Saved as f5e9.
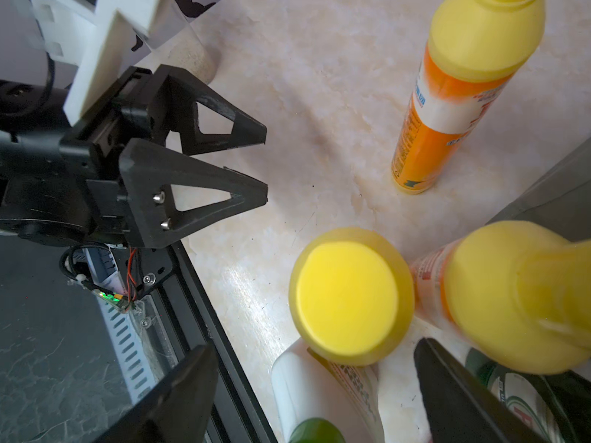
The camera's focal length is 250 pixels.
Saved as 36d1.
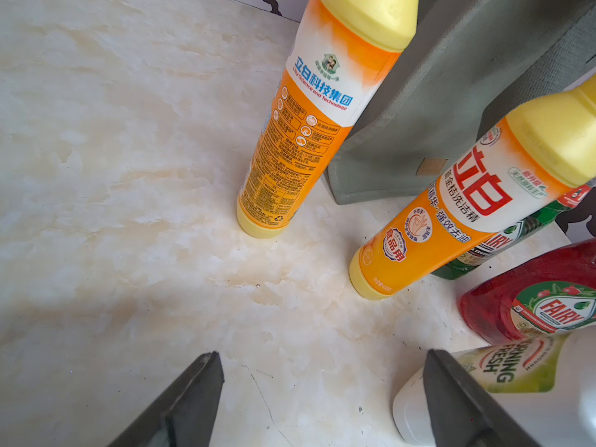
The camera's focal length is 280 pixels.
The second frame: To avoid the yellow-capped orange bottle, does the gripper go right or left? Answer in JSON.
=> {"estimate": "left"}
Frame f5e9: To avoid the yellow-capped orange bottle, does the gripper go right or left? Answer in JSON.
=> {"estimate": "left"}
